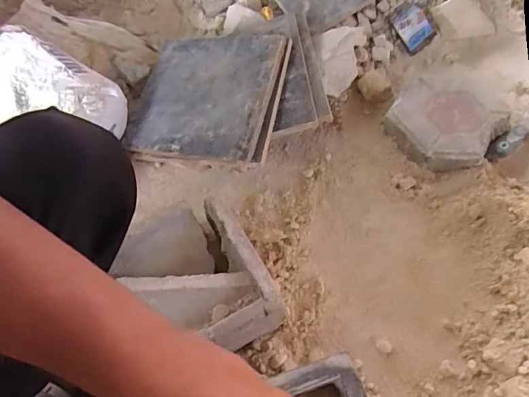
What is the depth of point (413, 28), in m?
0.88
